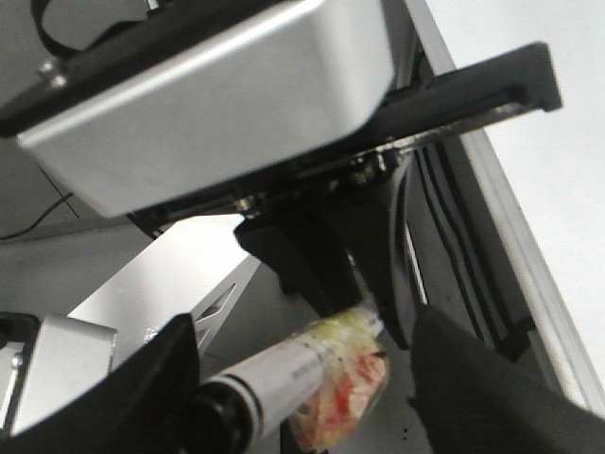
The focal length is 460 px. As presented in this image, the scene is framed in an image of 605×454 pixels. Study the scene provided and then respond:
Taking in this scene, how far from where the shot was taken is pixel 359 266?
15.9 cm

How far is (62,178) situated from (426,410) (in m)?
0.09

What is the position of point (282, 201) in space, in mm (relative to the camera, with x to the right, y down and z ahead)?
(-8, -5, 161)

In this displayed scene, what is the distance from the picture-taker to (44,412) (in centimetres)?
12.8

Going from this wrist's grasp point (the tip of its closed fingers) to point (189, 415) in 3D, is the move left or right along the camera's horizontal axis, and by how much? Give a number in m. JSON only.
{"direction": "left", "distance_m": 0.025}

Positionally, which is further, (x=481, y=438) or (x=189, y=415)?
(x=189, y=415)

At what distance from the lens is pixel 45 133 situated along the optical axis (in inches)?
2.73

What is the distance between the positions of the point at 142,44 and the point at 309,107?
28mm

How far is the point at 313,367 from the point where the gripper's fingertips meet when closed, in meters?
0.01

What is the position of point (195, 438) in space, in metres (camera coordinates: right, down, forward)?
(-0.023, 0.046, 0.096)

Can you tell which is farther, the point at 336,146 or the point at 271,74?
the point at 336,146

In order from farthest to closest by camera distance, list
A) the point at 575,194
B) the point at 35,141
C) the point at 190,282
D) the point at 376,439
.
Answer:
the point at 376,439, the point at 190,282, the point at 575,194, the point at 35,141

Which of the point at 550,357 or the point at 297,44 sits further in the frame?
the point at 550,357

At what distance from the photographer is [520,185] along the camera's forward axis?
33.4cm

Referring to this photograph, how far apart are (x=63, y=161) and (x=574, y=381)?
0.946 feet

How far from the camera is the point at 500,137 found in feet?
1.18

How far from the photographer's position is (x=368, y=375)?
0.14 metres

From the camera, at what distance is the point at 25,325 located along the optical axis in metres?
0.14

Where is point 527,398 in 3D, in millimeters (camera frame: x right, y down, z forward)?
(35, 29, 74)

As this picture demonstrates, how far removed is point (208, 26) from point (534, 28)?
0.38 metres

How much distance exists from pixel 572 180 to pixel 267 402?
0.936 feet

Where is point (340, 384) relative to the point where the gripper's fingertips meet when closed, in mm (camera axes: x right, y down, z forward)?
(9, 16, 15)

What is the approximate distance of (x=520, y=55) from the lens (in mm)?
128

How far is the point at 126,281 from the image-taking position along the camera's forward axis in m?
0.47

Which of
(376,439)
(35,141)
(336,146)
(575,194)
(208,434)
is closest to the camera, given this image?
(35,141)

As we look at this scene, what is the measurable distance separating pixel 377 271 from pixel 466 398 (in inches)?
3.04

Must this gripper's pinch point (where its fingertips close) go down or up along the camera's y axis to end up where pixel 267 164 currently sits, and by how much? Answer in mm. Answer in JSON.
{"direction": "up", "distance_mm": 41}
